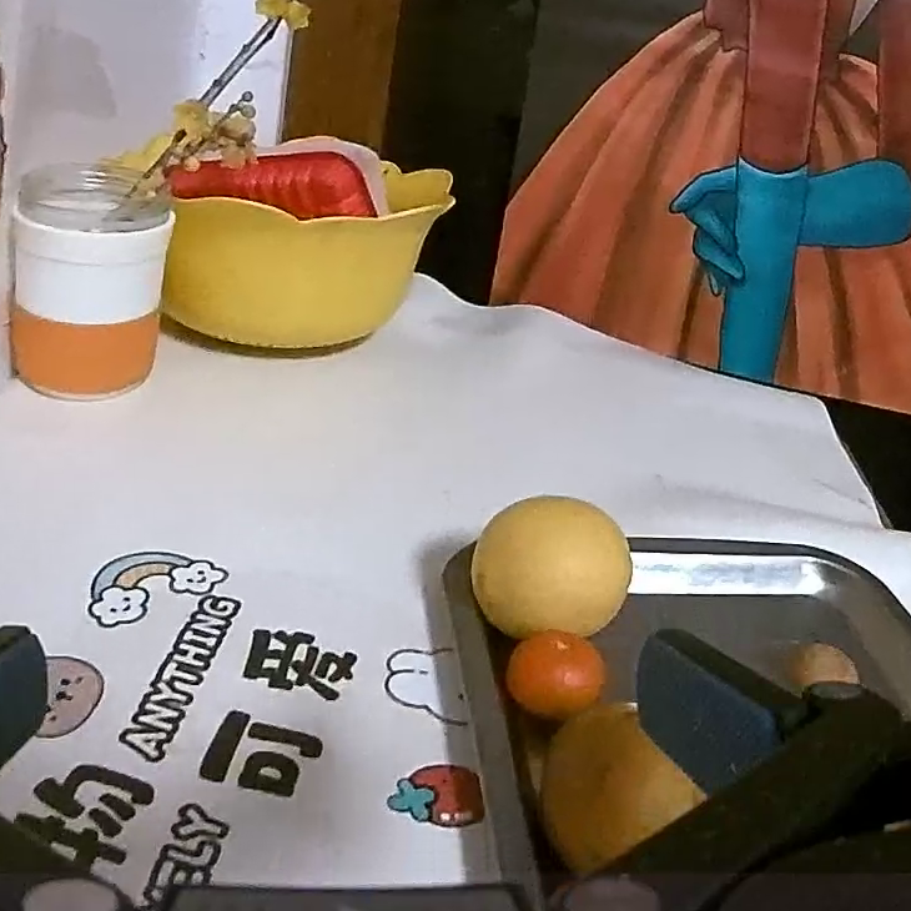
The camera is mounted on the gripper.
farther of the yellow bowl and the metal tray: the yellow bowl
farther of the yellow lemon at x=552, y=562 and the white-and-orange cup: the white-and-orange cup
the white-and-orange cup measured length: 12.3 cm
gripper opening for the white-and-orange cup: 7.7 cm
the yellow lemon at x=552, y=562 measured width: 5.9 cm
